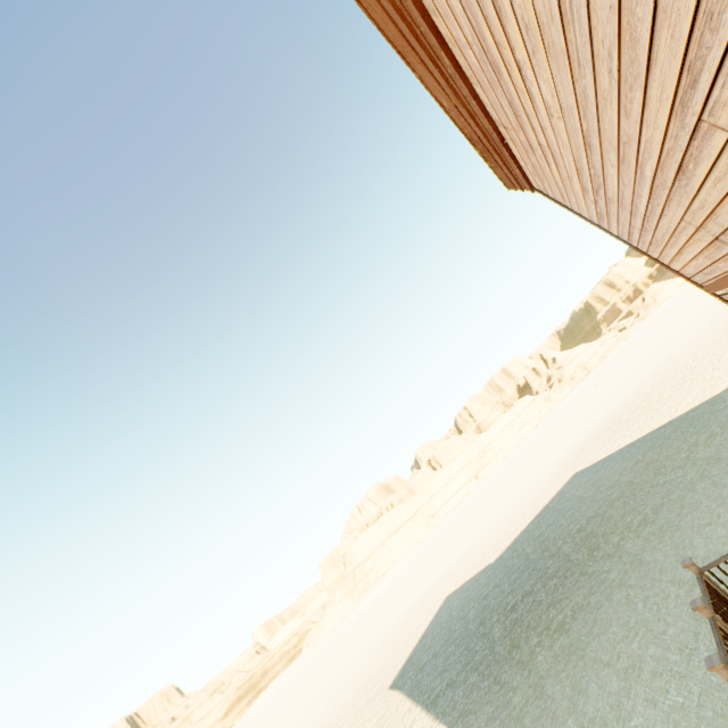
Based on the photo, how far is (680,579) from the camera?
709 cm

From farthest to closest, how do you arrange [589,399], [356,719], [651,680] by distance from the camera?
[589,399] > [356,719] > [651,680]

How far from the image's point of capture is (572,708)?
6.59 m

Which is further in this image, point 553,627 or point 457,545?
point 457,545

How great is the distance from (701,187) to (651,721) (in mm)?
7107

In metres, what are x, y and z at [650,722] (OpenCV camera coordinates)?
(4.10, 5.14, 5.21)

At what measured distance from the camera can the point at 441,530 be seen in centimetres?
6244

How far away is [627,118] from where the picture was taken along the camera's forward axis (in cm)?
238

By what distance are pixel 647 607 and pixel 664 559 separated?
1413mm

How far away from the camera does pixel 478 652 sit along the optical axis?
11633 mm

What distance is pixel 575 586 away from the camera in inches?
400

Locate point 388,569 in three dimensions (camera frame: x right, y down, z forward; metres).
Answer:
(4.89, 41.04, 72.75)

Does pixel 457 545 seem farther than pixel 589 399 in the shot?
No

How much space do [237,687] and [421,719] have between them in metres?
88.1

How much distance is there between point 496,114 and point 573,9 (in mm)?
2449

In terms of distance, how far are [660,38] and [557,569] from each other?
14.2 metres

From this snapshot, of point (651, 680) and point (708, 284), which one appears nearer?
point (708, 284)

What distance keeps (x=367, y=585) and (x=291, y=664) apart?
20.7m

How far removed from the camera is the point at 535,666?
28.1ft

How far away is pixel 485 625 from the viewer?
1303 centimetres

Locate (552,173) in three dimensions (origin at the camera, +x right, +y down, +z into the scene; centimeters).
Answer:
(245, -248, 474)

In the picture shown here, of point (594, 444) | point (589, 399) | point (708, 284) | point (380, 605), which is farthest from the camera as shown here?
point (589, 399)

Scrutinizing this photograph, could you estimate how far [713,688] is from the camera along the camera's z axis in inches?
193
